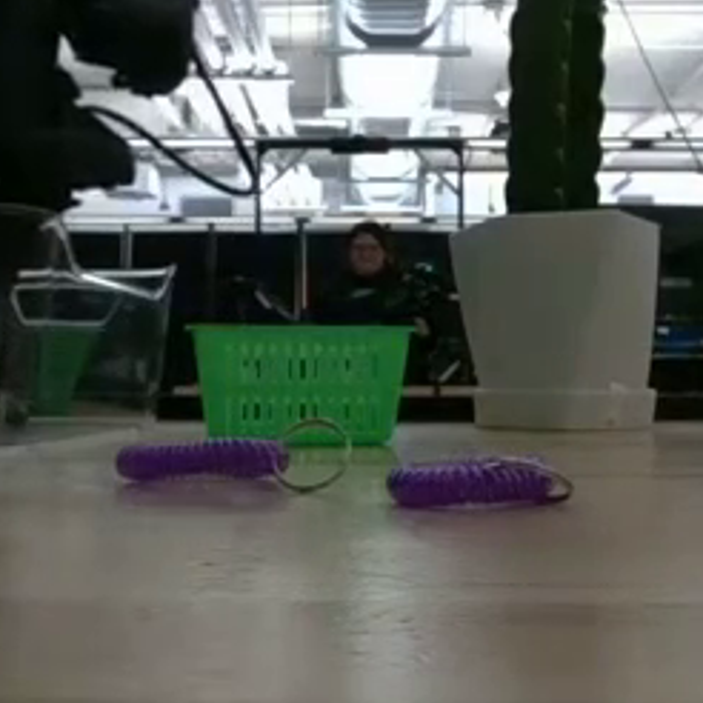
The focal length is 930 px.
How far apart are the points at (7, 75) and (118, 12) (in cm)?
7.7
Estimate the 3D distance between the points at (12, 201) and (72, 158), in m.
0.071
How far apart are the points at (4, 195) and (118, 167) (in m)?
0.067
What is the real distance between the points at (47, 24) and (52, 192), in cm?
10.0
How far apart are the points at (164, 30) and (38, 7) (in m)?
0.074
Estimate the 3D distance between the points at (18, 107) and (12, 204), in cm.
5.5
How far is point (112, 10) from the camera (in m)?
0.553
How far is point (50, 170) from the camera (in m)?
0.469
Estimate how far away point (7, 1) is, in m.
0.521
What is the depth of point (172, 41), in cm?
57.5
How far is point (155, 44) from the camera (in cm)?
57.1
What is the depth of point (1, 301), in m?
0.531
